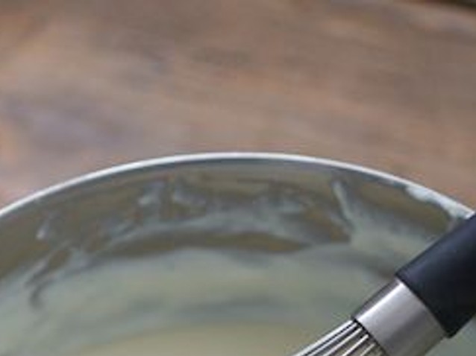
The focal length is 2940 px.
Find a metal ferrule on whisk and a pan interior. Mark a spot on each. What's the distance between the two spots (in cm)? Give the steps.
Metal ferrule on whisk: at (400, 325), depth ~ 59.9 cm
Pan interior: at (257, 302), depth ~ 70.1 cm
Gap across the image ~ 2.7 cm
Depth gap = 70.1 - 59.9 = 10.2 cm
Straight-line distance = sqrt(gap across the image**2 + depth gap**2) = sqrt(2.7**2 + 10.2**2) = 10.6 cm
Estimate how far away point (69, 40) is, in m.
0.810
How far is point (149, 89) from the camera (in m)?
0.792
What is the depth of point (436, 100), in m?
0.779
